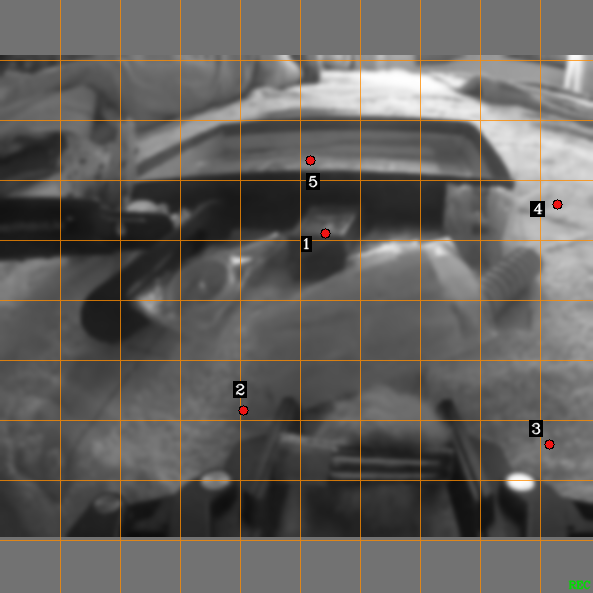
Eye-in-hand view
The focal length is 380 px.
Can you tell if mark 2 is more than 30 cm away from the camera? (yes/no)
No
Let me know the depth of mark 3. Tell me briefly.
It's roughly 9.6 cm from the lens.
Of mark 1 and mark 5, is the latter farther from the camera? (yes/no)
Yes
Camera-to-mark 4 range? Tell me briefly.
I'd estimate 25.2 cm.
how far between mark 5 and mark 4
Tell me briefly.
~23.2 cm
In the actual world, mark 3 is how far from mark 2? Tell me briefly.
That's roughly 10.7 cm.
